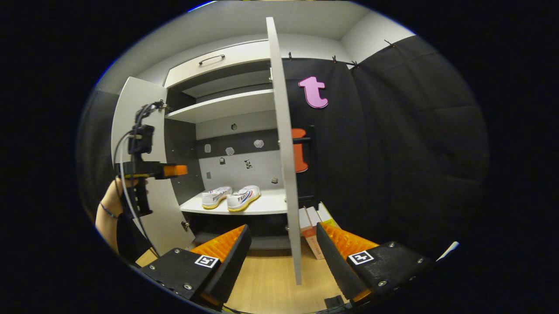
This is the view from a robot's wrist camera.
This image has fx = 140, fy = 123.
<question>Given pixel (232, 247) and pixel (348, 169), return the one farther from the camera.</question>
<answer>Given pixel (232, 247) and pixel (348, 169), the farther one from the lens is pixel (348, 169).</answer>
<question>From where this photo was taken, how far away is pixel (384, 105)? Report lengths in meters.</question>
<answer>From where the picture was taken, pixel (384, 105) is about 0.675 m away.</answer>
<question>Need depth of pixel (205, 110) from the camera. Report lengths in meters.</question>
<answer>The estimated depth of pixel (205, 110) from the camera is 0.506 m.</answer>
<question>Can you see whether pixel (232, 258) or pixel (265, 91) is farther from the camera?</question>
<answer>Between pixel (232, 258) and pixel (265, 91), the more distant from the lens is pixel (265, 91).</answer>
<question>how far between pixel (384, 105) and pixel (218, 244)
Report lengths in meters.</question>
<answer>distance from pixel (384, 105) to pixel (218, 244) is roughly 1.089 m</answer>
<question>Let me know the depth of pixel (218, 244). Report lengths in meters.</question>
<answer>The estimated depth of pixel (218, 244) from the camera is 0.094 m.</answer>
